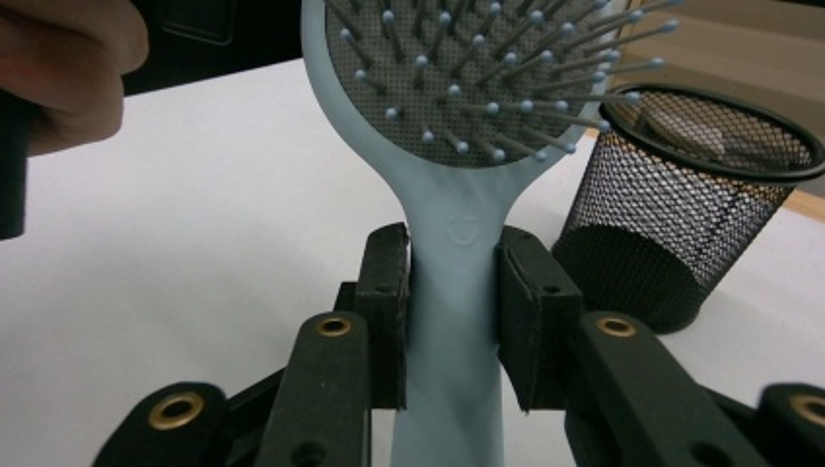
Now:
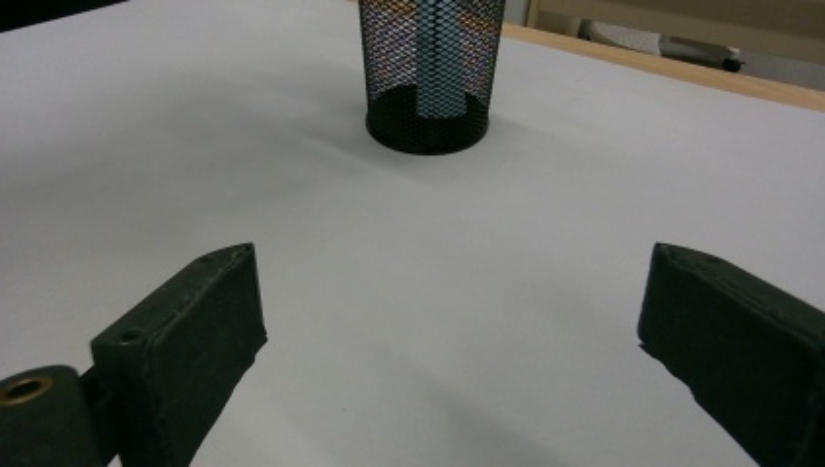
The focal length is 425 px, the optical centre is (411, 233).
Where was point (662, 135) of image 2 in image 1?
out of view
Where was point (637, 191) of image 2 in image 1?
out of view
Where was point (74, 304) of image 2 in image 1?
out of view
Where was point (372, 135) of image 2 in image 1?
hidden
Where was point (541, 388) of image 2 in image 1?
out of view
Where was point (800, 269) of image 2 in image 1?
out of view
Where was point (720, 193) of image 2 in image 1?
out of view
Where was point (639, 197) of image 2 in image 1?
out of view
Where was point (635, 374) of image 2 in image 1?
out of view
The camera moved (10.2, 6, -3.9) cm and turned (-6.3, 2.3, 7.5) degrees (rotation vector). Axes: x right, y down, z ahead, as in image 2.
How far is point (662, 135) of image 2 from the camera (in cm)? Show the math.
In image 1: out of view, so can't triangulate
Depth by eye ≈ 27.8 cm
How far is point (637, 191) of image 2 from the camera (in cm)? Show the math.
In image 1: out of view, so can't triangulate
Depth by eye ≈ 23.7 cm
